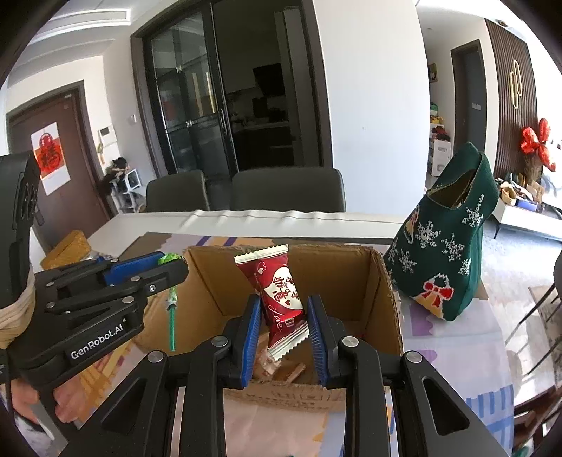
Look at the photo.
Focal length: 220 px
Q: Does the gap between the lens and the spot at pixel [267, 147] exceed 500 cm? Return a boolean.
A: false
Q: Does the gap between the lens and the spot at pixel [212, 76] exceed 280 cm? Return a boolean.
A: false
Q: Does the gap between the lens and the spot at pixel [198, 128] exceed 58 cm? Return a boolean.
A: true
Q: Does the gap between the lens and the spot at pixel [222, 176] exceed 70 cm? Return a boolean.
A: true
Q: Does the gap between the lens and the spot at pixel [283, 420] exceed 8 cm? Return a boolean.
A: true
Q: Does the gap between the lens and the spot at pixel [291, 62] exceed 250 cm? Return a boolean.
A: false
